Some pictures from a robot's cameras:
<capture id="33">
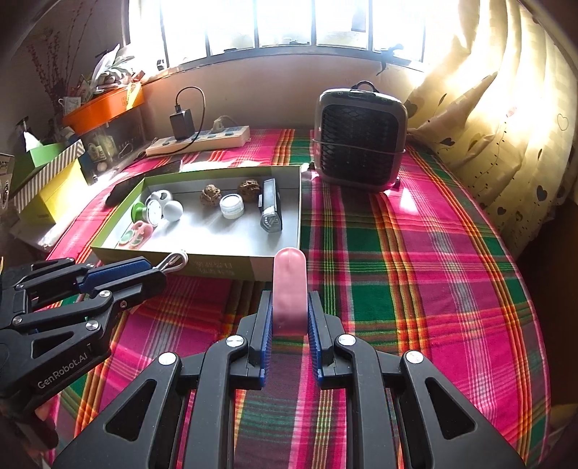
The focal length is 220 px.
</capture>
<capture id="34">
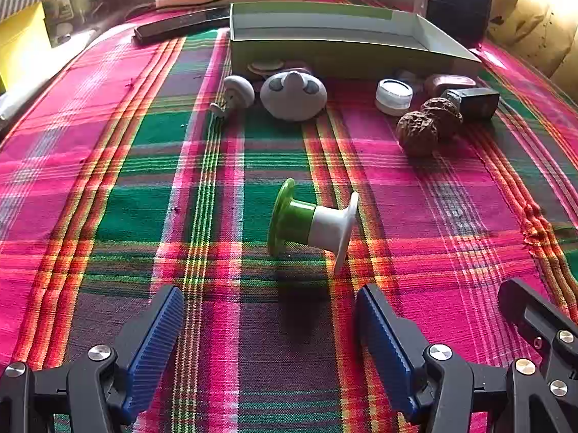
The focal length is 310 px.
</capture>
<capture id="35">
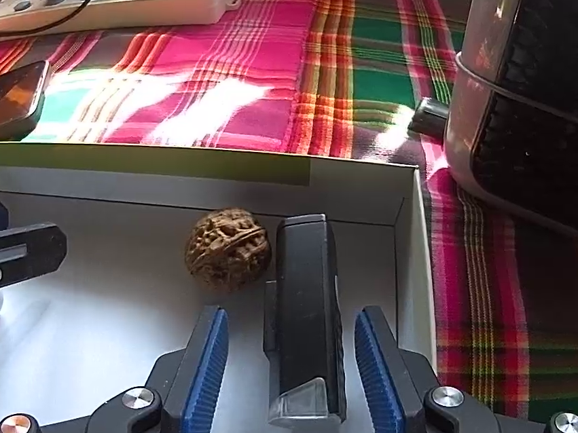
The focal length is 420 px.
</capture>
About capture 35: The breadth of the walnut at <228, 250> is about 2.9 cm.
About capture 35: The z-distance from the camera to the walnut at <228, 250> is 13.3 cm.
